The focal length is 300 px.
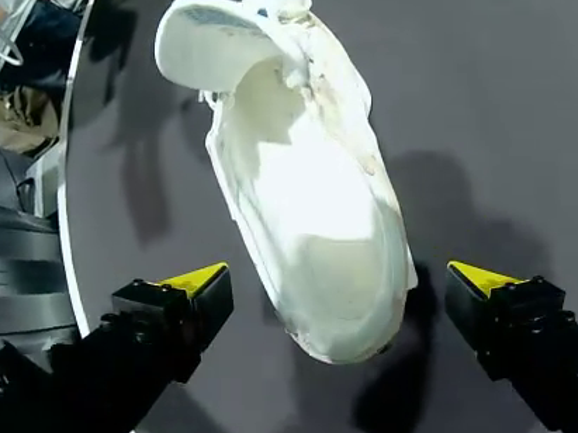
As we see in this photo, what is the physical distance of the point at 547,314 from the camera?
54 millimetres

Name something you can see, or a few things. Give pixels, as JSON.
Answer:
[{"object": "shoe", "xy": [300, 155]}]

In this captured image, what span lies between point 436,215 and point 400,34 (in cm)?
17.1

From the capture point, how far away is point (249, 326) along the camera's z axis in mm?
247

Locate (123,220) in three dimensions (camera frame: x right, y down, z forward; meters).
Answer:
(-0.186, 0.012, 0.298)

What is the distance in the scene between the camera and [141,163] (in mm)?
295

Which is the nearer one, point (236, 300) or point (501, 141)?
point (501, 141)

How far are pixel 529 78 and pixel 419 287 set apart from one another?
21.6 centimetres

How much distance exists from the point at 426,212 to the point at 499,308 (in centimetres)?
15.7

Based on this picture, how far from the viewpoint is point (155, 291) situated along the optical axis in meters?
0.084

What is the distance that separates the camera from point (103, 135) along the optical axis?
32.3cm

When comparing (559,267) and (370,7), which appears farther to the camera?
(370,7)

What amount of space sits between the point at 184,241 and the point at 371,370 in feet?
0.650

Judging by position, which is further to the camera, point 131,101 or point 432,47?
point 131,101

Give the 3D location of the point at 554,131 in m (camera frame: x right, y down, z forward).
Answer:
(0.232, -0.064, 0.177)

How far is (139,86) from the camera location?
31.0cm

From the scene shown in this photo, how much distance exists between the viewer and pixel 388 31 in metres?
0.227

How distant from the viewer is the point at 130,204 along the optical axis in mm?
296
